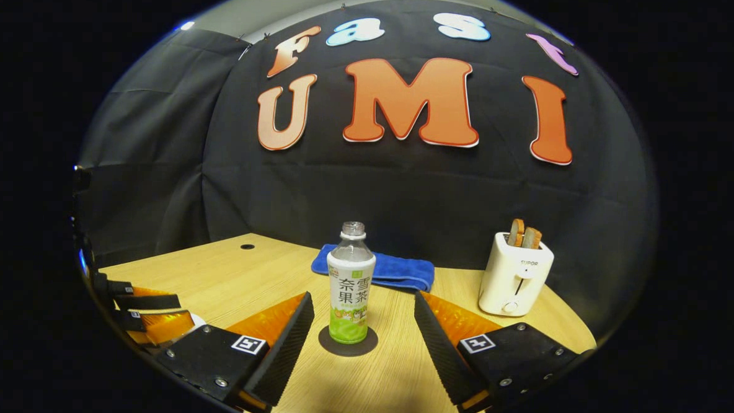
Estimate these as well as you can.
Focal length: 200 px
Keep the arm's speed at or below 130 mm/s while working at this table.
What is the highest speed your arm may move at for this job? 130 mm/s
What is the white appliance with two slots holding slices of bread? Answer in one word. Toaster
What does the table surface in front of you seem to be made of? Light-coloured wood
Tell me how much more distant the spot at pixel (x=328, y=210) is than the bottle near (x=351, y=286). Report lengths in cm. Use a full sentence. The additional distance from the camera to the spot at pixel (x=328, y=210), beyond the bottle near (x=351, y=286), is 37.1 centimeters.
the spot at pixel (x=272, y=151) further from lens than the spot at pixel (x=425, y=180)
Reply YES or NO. YES
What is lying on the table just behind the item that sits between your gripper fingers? A folded blue towel
